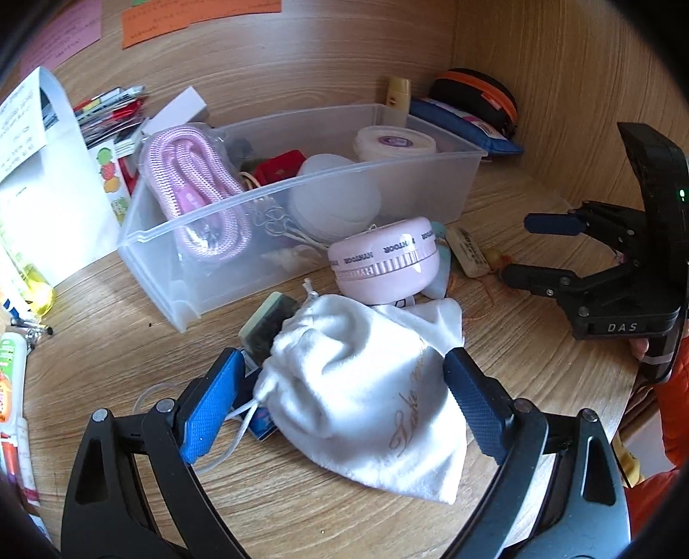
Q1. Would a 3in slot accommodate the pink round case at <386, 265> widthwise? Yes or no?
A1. yes

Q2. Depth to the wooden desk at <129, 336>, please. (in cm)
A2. 14.2cm

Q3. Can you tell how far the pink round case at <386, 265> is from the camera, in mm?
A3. 124mm

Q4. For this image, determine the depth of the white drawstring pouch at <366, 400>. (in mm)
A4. 91mm

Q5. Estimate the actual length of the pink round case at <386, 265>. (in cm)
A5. 5.6cm

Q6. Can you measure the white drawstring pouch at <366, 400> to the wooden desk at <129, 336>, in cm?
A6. 17.2cm

